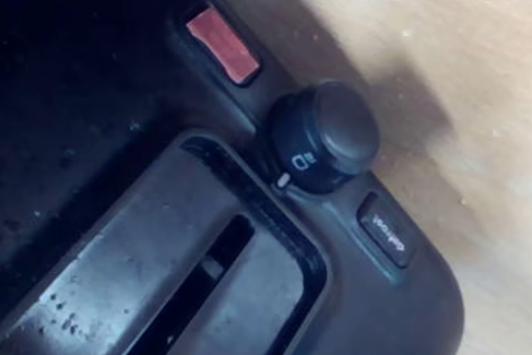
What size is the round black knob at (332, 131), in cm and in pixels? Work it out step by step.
Real size ≈ 3.8 cm
Endpoints: (278, 159), (371, 112)
Apparent size = √((371 − 278)² + (159 − 112)²) = 104 px
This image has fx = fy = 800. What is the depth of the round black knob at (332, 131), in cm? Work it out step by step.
Depth = focal length × real size ÷ apparent size = 800 × 3.8 ÷ 104 = 29.2 cm
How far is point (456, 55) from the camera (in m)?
0.310
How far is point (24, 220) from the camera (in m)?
0.214
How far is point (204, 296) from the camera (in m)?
0.248
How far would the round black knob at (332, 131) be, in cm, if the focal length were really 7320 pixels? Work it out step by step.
Depth = focal length × real size ÷ apparent size = 7320 × 3.8 ÷ 104 = 267.5 cm
